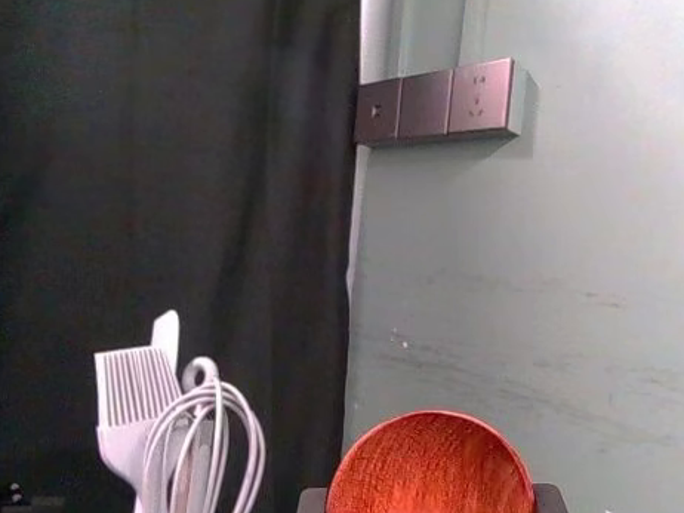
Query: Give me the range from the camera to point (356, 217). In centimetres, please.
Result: 92.3
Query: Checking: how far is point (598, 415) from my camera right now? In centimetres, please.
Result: 63.7
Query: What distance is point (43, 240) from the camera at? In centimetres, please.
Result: 74.7
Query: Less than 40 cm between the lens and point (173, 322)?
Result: yes
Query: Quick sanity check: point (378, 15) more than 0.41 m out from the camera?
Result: yes
